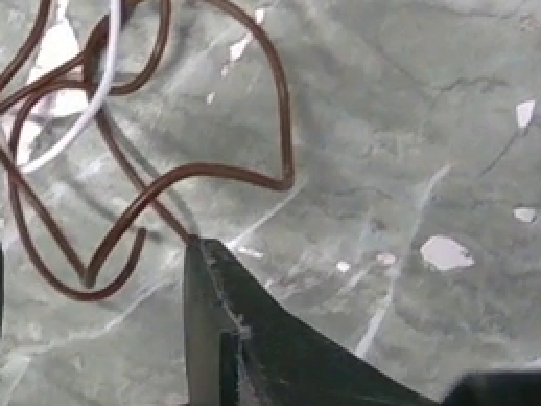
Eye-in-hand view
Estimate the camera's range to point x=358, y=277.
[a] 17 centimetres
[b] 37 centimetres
[a] 17 centimetres
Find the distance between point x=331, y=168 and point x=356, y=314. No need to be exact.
3 centimetres
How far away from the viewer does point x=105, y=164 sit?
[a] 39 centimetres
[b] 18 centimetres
[b] 18 centimetres
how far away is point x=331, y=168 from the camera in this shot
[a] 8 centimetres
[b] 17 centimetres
[b] 17 centimetres
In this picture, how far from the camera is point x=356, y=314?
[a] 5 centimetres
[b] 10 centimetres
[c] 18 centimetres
[c] 18 centimetres
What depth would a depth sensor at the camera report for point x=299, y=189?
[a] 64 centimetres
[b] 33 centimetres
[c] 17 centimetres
[c] 17 centimetres
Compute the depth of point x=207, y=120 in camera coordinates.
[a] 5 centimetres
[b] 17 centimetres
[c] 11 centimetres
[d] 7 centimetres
[b] 17 centimetres
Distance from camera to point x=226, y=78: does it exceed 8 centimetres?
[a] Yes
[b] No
[a] Yes
